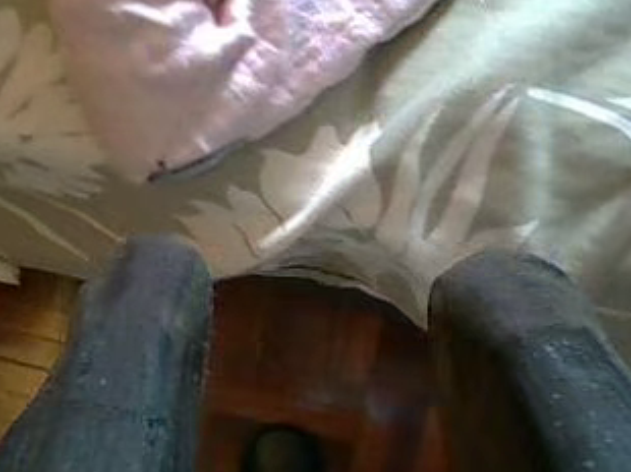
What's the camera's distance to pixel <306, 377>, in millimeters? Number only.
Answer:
670
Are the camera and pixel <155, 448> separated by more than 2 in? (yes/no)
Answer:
yes
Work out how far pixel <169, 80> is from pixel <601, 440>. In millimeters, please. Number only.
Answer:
201
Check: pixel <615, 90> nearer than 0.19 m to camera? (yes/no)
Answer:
no
